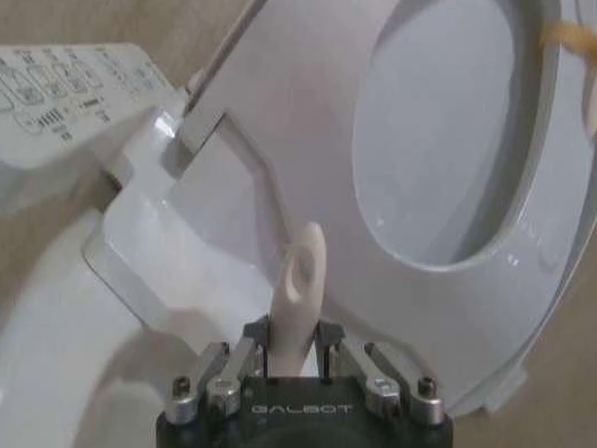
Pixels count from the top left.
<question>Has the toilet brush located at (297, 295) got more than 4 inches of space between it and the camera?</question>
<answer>yes</answer>
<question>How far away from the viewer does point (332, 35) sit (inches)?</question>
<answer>About 12.5 inches from the camera.</answer>
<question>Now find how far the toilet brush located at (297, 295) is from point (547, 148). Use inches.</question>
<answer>They're about 14.2 inches apart.</answer>
